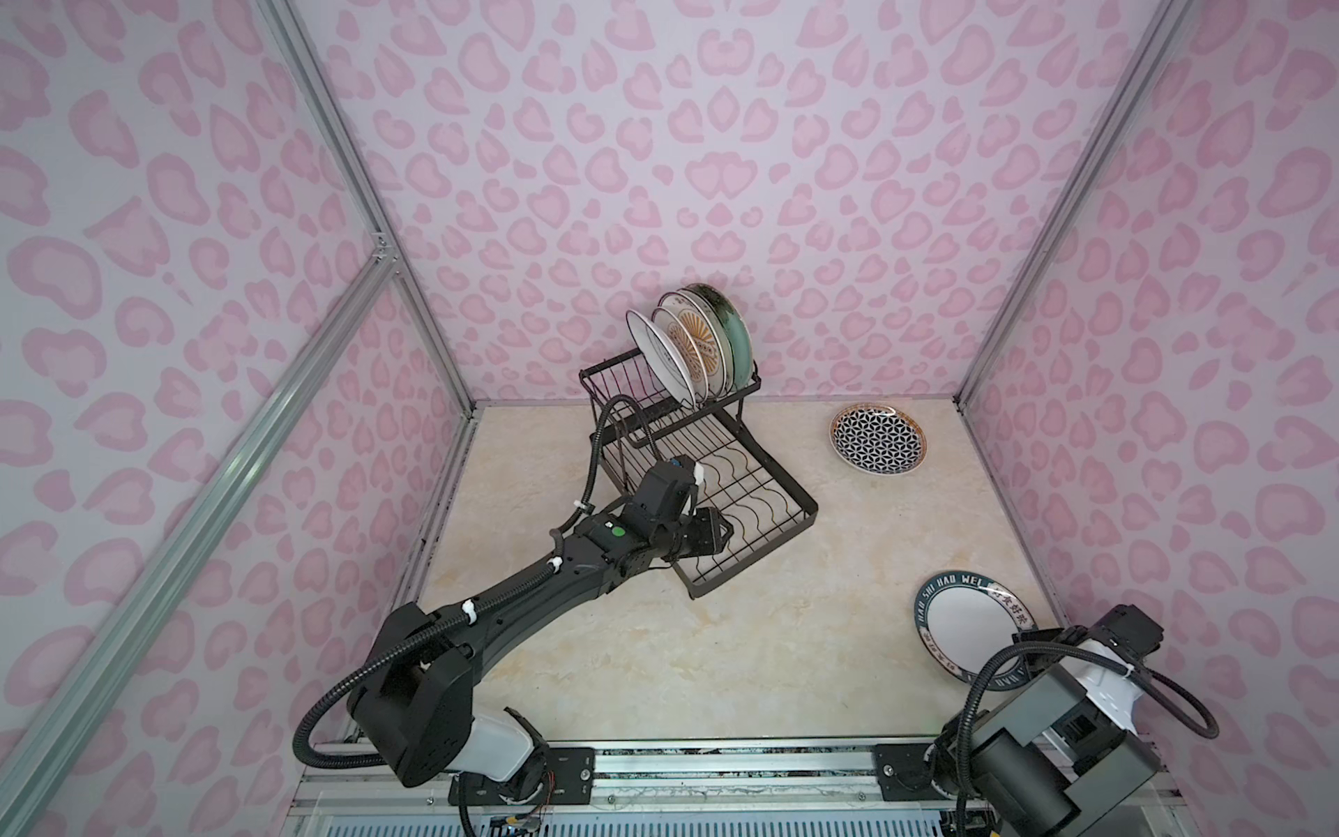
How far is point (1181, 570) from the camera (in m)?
0.74
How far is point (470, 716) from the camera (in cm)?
44.8
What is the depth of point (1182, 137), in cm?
71.8
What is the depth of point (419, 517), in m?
1.08
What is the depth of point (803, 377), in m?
1.22
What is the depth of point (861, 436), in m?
1.15
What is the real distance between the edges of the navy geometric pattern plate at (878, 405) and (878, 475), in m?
0.17
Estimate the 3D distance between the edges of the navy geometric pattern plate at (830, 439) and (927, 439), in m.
0.20
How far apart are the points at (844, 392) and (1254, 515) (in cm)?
72.8
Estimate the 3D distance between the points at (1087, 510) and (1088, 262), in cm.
42.6
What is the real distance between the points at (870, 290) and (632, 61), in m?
0.59
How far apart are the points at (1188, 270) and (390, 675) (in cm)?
106.8
